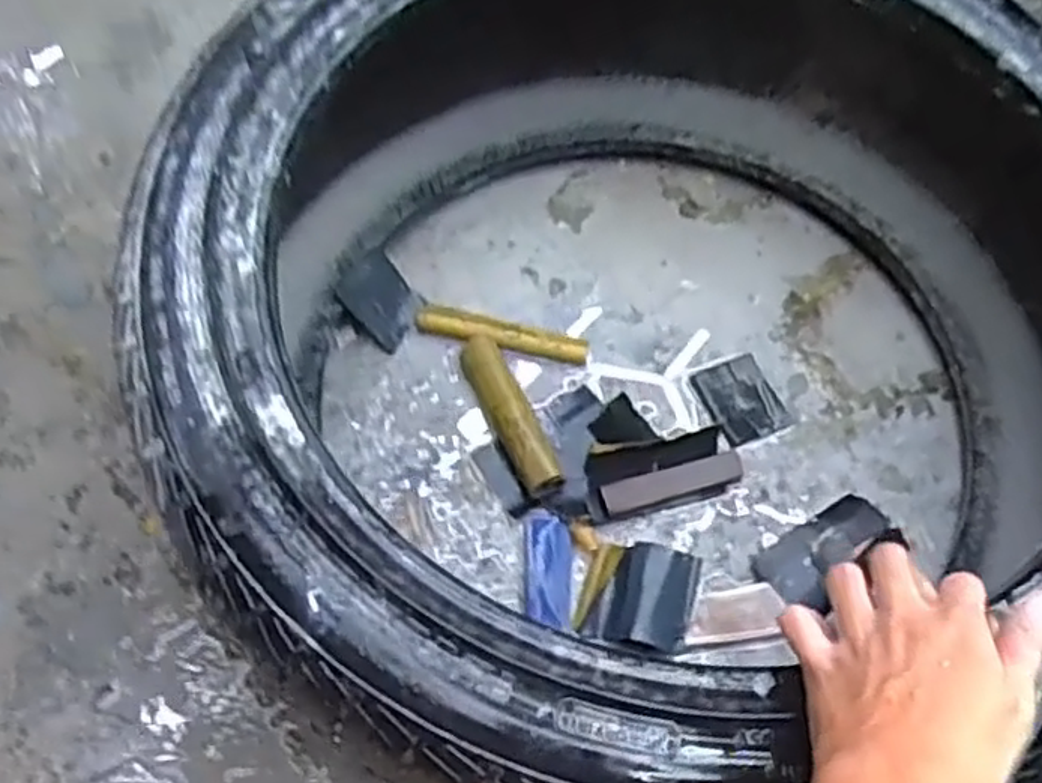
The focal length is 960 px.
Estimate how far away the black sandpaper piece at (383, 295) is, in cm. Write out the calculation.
Edge pixels: (350, 263), (406, 334)
Physical size ≈ 7.5 cm
Size in pixels = √((406 - 350)² + (334 - 263)²) = 90 px
Distance = focal length × physical size / size in pixels = 960 × 7.5 / 90 = 80.0 cm
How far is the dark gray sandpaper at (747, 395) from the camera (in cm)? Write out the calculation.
Edge pixels: (715, 362), (764, 438)
Physical size ≈ 7.4 cm
Size in pixels = √((764 - 715)² + (438 - 362)²) = 90 px
Distance = focal length × physical size / size in pixels = 960 × 7.4 / 90 = 78.9 cm
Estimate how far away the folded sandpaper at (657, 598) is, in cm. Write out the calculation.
Edge pixels: (664, 545), (640, 647)
Physical size ≈ 7.5 cm
Size in pixels = √((664 - 640)² + (647 - 545)²) = 105 px
Distance = focal length × physical size / size in pixels = 960 × 7.5 / 105 = 68.6 cm
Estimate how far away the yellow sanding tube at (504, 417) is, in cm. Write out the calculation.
Edge pixels: (470, 337), (550, 491)
Physical size ≈ 13.8 cm
Size in pixels = √((550 - 470)² + (491 - 337)²) = 174 px
Distance = focal length × physical size / size in pixels = 960 × 13.8 / 174 = 76.1 cm
